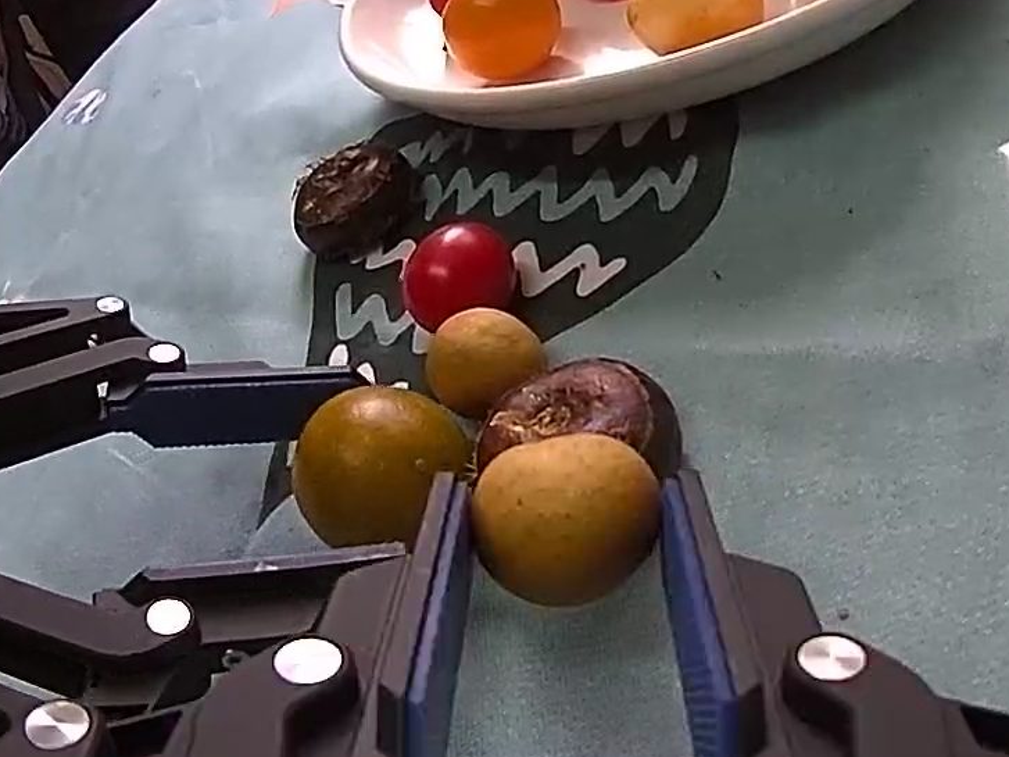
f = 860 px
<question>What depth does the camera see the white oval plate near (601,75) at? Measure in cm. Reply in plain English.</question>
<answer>Measured from the camera, the white oval plate near (601,75) is 21.1 cm away.</answer>
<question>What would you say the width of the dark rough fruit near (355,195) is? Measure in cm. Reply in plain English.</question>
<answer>The dark rough fruit near (355,195) has a width of 4.2 cm.</answer>
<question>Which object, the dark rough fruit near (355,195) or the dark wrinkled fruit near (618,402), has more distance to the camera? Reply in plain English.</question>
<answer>Comparing the dark rough fruit near (355,195) with the dark wrinkled fruit near (618,402), the object at greater depth is the dark rough fruit.</answer>
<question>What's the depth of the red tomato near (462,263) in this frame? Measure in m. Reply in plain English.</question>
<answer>The camera sees the red tomato near (462,263) at a depth of 0.210 m.</answer>
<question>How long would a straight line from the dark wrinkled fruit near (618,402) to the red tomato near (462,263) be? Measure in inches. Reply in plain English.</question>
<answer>distance from the dark wrinkled fruit near (618,402) to the red tomato near (462,263) is roughly 2.5 in</answer>
